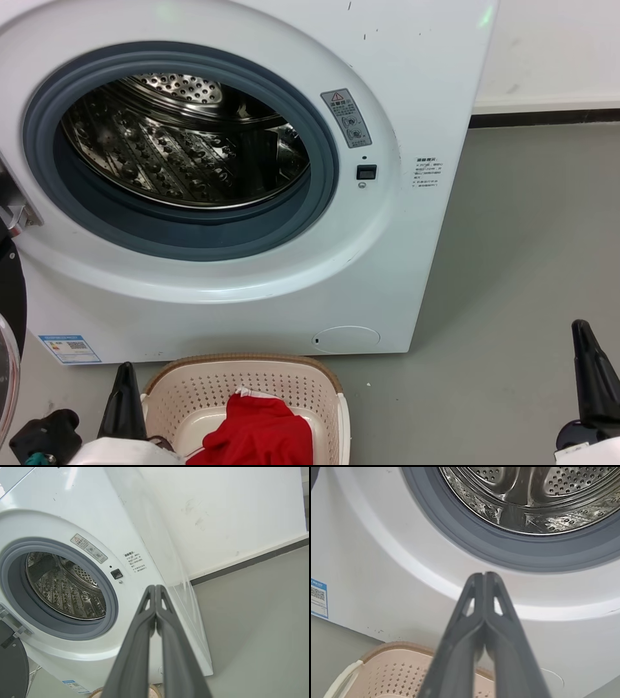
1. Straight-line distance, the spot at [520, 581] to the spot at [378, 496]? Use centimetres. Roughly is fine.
23
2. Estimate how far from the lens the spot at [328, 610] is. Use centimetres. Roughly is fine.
54
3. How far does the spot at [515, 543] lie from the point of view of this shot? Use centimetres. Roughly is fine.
40
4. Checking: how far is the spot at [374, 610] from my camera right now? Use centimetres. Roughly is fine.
51
